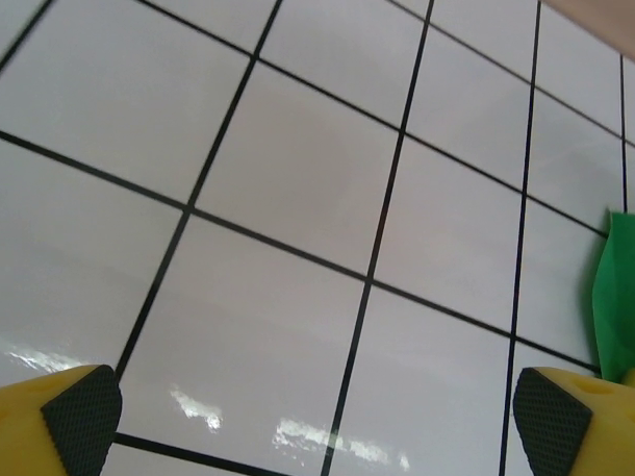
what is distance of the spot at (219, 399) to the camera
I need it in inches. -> 7.0 in
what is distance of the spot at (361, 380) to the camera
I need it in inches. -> 8.0 in
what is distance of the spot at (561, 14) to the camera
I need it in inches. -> 14.4 in
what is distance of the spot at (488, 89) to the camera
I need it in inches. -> 11.8 in
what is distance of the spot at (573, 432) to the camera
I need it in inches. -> 3.0 in
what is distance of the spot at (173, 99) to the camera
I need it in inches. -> 8.2 in
